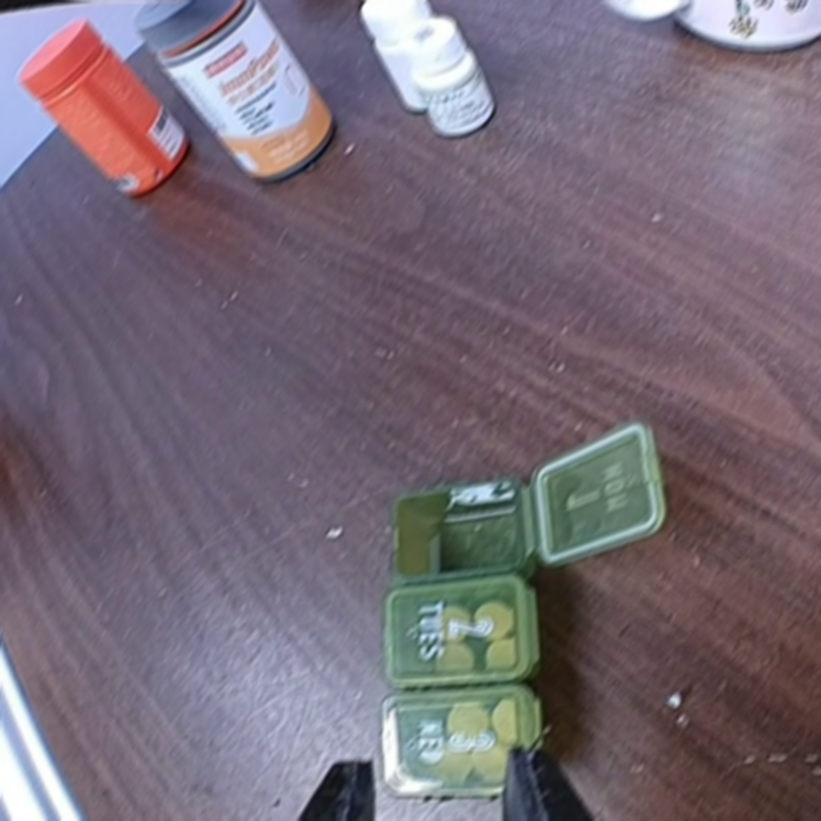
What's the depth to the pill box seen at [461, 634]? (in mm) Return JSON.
{"answer_mm": 171}
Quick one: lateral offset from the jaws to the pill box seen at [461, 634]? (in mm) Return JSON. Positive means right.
{"right_mm": 7}
